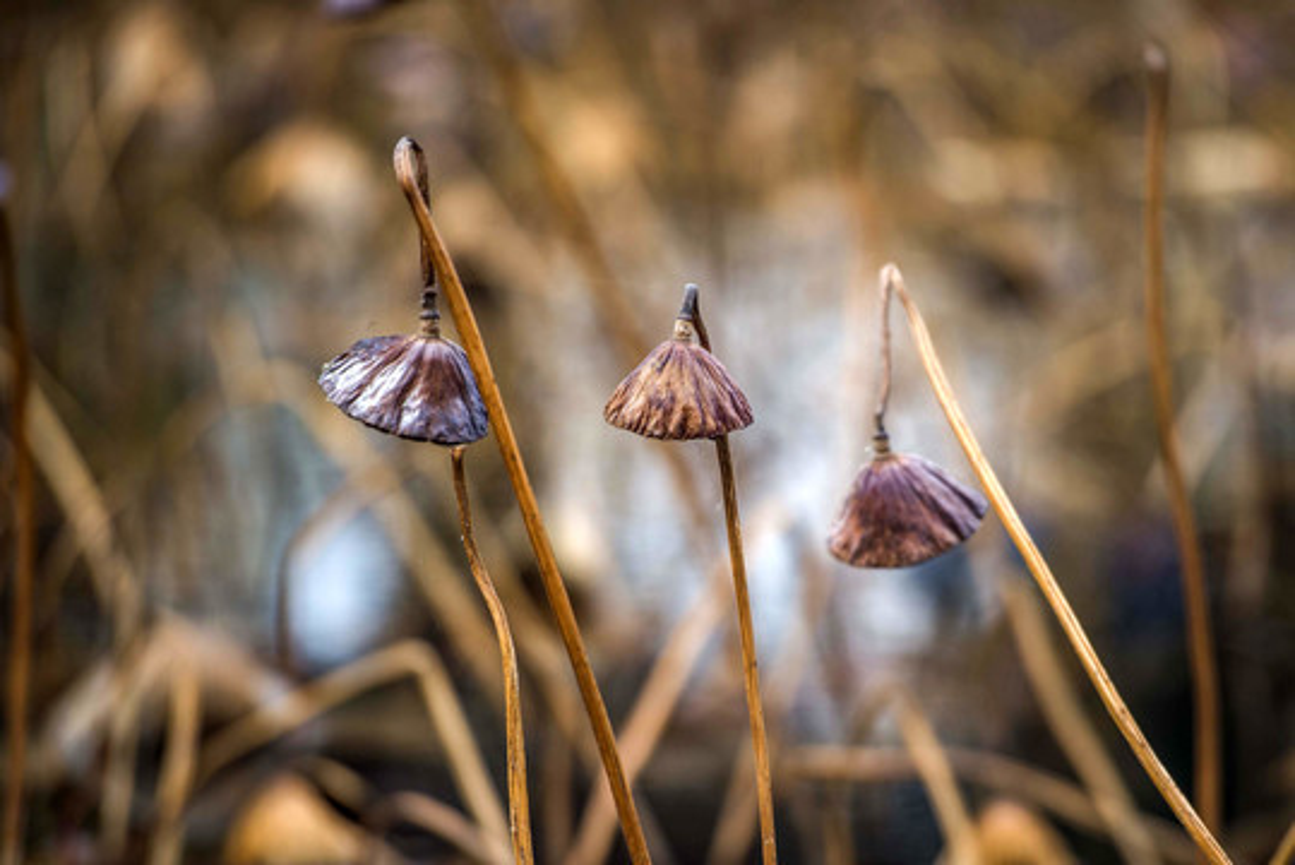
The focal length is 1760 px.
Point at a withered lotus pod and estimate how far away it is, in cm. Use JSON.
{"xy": [409, 388], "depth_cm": 78.1}
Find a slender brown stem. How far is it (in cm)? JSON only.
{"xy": [1173, 464], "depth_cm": 106.1}
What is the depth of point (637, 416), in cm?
78.6
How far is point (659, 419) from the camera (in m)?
0.784
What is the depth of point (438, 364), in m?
0.791
